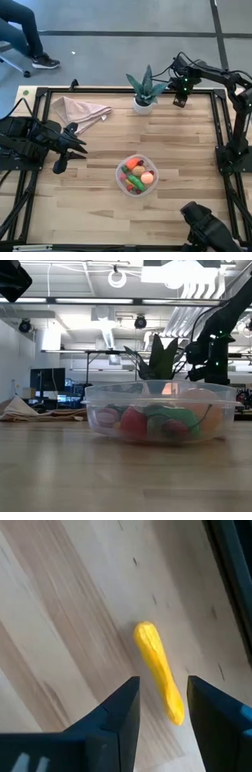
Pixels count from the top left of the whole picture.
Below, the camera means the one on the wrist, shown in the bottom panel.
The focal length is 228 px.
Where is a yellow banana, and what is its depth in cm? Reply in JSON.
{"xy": [155, 660], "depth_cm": 13.3}
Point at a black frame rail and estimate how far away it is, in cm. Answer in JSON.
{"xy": [245, 611], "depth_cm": 11.4}
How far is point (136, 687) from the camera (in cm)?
9.1
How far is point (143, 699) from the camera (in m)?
0.152
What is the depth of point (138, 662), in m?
0.146
